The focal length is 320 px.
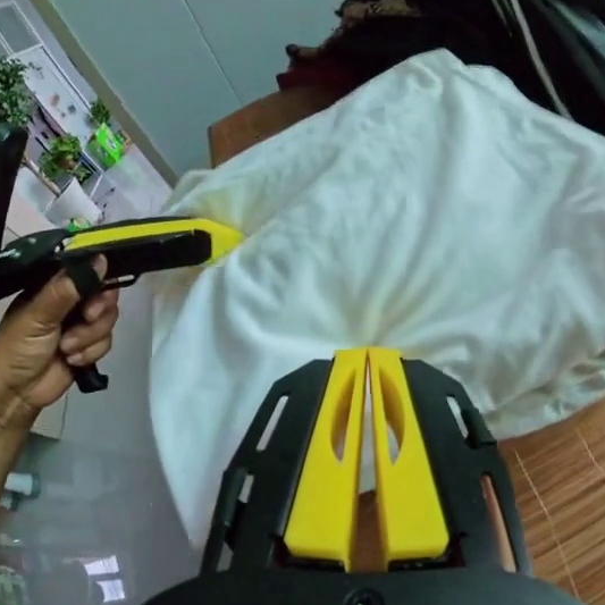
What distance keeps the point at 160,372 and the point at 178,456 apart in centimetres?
6.4

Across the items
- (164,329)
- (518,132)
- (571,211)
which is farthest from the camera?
(164,329)

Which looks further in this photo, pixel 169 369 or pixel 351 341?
pixel 169 369

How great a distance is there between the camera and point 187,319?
230mm

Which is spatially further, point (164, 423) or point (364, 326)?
point (164, 423)

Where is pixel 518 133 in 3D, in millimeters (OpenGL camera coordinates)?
(142, 129, -177)

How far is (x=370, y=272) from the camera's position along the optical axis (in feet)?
0.624

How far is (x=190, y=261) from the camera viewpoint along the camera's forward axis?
0.790 feet

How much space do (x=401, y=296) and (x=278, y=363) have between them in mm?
84

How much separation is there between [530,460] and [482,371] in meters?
0.165

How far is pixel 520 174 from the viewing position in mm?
169

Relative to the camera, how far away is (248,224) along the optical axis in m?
0.245

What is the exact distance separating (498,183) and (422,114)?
0.091 m

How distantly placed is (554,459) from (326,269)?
0.266 m

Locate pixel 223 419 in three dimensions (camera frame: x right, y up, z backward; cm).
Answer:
(-5.5, -7.5, -20.1)

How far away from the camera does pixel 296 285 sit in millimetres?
204

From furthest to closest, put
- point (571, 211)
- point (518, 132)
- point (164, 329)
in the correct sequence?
point (164, 329), point (518, 132), point (571, 211)

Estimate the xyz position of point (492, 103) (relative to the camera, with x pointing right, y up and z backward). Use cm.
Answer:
(13.4, 16.3, -19.5)

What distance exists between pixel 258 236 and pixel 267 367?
9.3 centimetres

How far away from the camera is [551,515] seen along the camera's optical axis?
17.8 centimetres

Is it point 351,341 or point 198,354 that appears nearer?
point 351,341

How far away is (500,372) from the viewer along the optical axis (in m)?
0.143

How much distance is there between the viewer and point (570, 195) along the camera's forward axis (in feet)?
0.469
